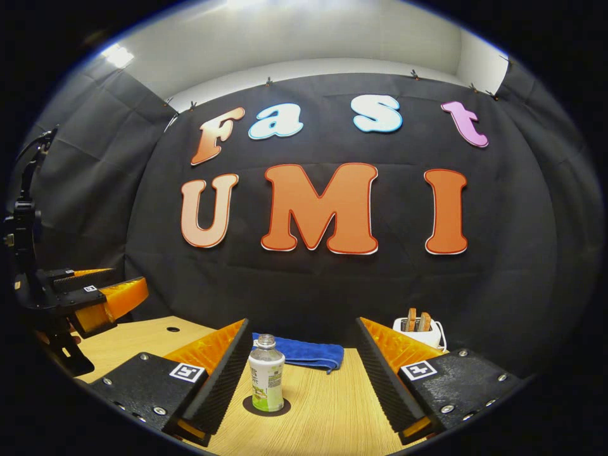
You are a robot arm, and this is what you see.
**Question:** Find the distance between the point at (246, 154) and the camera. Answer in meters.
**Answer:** The point at (246, 154) sits about 0.726m away.

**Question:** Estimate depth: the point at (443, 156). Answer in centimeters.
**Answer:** 54.3cm, roughly.

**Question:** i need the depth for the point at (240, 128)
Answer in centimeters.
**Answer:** Looks like 78.4cm.

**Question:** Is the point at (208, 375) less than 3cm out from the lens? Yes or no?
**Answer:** No

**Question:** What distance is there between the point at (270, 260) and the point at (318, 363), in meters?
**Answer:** Somewhere around 0.384m.

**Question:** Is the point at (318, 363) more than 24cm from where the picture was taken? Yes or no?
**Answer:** Yes

